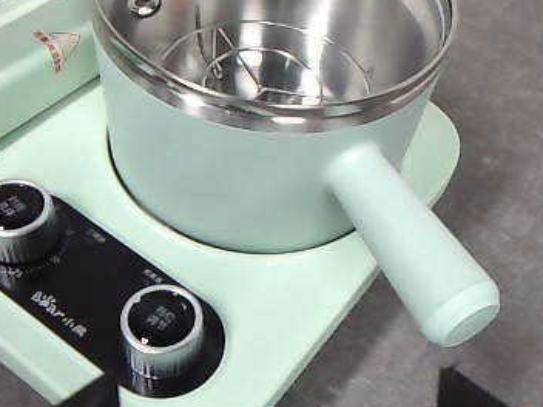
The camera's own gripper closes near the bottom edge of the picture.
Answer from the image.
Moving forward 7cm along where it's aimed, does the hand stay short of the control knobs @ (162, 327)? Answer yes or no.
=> Yes
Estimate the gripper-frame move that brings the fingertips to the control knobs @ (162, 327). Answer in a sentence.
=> You'd move 4.7cm left, 6.6cm down and 14.0cm forward.
